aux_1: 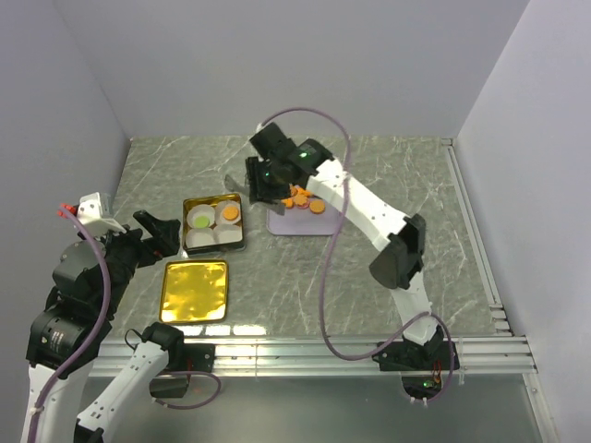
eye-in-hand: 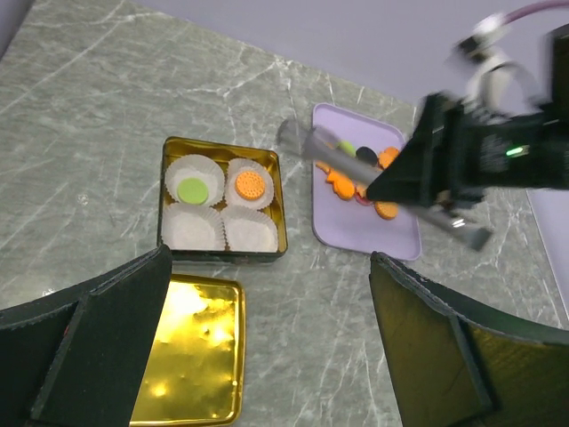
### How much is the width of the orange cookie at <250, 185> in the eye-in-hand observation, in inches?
1.8 inches

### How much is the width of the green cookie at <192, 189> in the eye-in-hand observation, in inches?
1.8 inches

